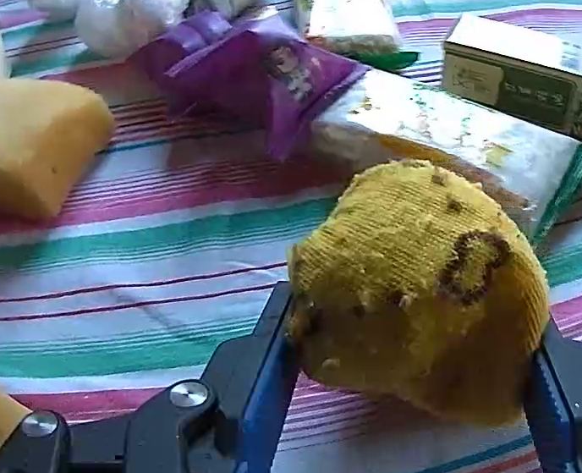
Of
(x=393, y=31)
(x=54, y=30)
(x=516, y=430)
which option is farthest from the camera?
(x=54, y=30)

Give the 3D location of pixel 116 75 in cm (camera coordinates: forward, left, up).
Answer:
(25.0, 9.3, 7.8)

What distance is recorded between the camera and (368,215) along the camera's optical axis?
100 mm

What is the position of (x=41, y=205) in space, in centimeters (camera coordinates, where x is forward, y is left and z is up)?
(18.4, 9.7, 0.8)

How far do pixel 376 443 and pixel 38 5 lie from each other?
0.29 meters

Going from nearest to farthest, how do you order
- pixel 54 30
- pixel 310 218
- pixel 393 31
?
pixel 310 218, pixel 393 31, pixel 54 30

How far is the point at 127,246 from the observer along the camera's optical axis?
184 millimetres

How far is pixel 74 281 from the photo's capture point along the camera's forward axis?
0.576 feet

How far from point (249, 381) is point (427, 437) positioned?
68 millimetres

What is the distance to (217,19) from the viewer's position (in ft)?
0.72

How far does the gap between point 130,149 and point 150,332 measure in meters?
0.09

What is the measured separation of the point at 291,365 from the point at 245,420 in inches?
1.01

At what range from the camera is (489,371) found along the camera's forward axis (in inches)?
3.63

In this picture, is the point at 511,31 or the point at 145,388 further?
the point at 511,31

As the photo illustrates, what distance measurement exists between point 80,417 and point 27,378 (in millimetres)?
25

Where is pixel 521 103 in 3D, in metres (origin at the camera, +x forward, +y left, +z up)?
(0.196, -0.095, 0.054)

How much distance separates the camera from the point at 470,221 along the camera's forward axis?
0.307ft

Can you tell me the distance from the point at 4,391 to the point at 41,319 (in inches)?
1.17

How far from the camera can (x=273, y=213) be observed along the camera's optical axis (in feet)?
0.61

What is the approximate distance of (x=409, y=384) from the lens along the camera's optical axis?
0.318ft

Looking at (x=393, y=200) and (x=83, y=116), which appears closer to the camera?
(x=393, y=200)

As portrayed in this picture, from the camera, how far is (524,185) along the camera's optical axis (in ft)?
0.51

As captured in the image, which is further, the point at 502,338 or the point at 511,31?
the point at 511,31
